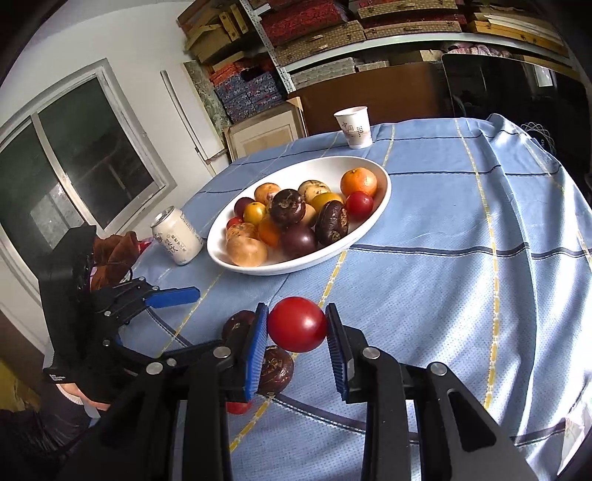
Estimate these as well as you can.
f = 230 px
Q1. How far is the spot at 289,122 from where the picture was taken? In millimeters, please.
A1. 1237 millimeters or so.

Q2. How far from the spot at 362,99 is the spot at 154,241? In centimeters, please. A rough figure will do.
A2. Looks like 119 centimeters.

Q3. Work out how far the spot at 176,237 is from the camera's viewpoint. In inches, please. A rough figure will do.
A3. 13 inches or so.

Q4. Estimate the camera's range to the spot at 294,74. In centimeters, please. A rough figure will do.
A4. About 109 centimeters from the camera.

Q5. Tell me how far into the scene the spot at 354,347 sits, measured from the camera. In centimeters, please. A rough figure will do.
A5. It's roughly 8 centimeters from the lens.

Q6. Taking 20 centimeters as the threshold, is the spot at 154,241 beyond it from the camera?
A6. Yep.

